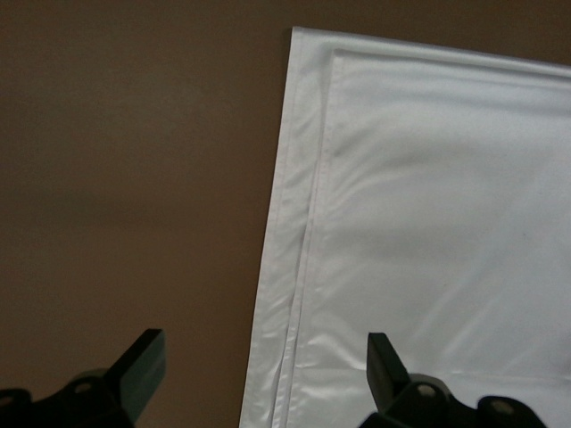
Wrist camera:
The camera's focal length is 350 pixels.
depth from camera for the spot at pixel [204, 99] -> Depth: 34.1 cm.
Tell me if the spot at pixel [45, 127] is beyond 70 cm from the camera. -> no
Check whether the spot at pixel [533, 356] lies at a greater depth than the spot at pixel [87, 160]. -> yes
How much distance separates the camera from the spot at pixel [20, 77]? -> Around 33.2 cm.
Estimate depth: the spot at pixel [90, 16]. -> Looks like 32.0 cm.
Report the point-to-point distance between the spot at pixel [204, 277] and the spot at pixel [20, 77]. -> ~26.9 cm
How much distance separates the camera from the spot at pixel [204, 277]? -> 38.9 cm.
